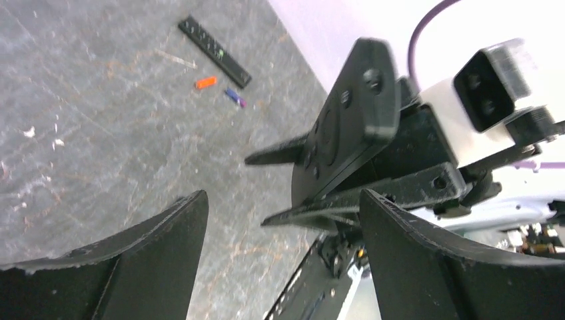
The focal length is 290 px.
| camera depth of the spot at pixel x=10, y=137 | 0.282 meters |
| camera depth of the spot at pixel x=233, y=99 | 0.514 meters |
| camera depth of the spot at pixel x=127, y=159 | 0.351 meters |
| camera depth of the spot at pixel x=356, y=31 | 0.695 meters |
| camera depth of the spot at pixel x=260, y=301 | 0.407 meters |
